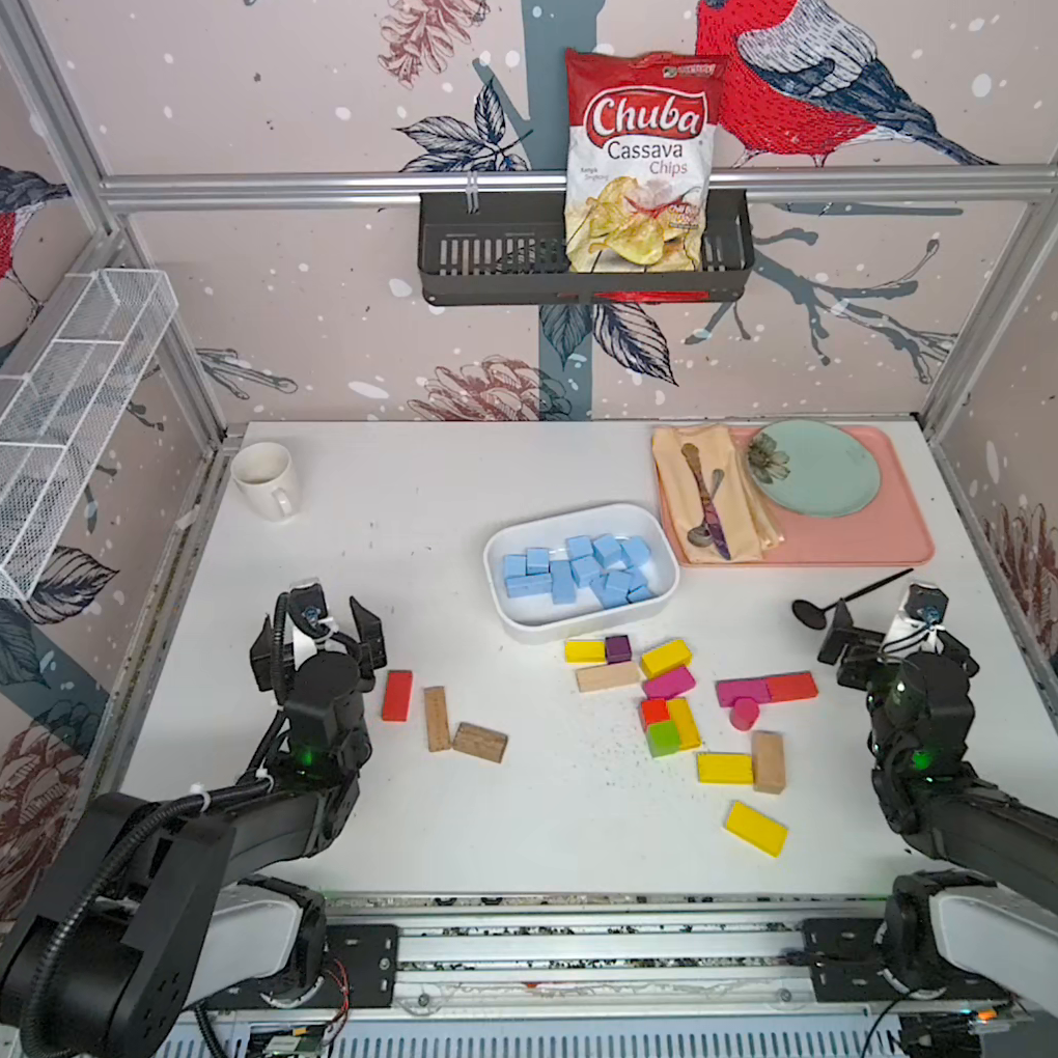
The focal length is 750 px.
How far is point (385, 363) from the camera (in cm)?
118.8
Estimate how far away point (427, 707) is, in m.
0.916
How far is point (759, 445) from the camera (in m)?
1.179
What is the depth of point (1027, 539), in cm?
105.1
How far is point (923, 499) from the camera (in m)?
1.122
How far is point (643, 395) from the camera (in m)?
1.238
